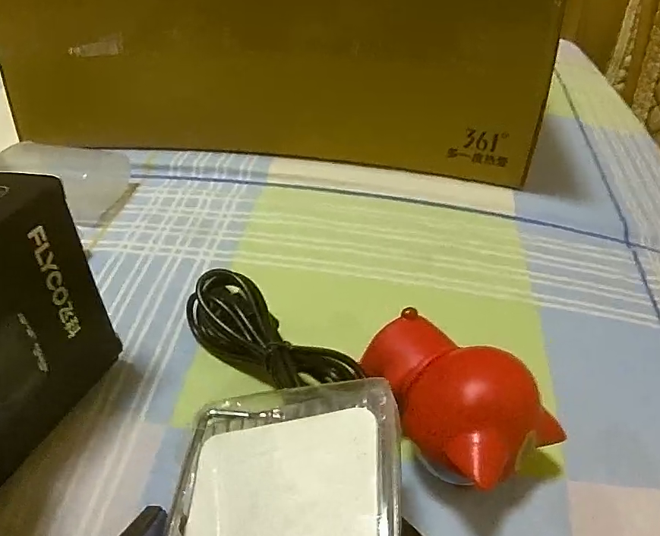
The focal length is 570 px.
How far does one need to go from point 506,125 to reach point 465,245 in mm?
81

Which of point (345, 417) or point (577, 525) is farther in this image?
point (577, 525)

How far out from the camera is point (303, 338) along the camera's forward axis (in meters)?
0.233

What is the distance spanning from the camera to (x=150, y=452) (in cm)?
18.3

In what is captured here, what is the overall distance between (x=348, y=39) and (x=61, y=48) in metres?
0.171

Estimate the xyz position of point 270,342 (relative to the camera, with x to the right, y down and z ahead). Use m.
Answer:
(-0.021, 0.027, 0.203)

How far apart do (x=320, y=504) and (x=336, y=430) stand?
19 millimetres

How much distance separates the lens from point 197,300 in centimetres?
22.3

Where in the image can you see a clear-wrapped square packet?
(282, 518)

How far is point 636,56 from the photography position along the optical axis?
60.7 cm

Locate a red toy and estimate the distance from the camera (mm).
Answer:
[461, 405], 164 mm

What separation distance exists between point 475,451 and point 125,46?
0.934 feet

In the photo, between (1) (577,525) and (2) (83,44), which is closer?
(1) (577,525)

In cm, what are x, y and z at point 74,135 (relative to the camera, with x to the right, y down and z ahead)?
(-16.5, -9.5, 34.6)

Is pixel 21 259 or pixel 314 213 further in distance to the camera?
pixel 314 213

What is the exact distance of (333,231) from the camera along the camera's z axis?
0.293 meters

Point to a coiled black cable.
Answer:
(256, 336)

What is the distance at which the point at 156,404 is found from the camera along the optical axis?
0.657 ft

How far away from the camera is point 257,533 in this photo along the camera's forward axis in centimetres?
11.2

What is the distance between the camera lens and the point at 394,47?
291mm
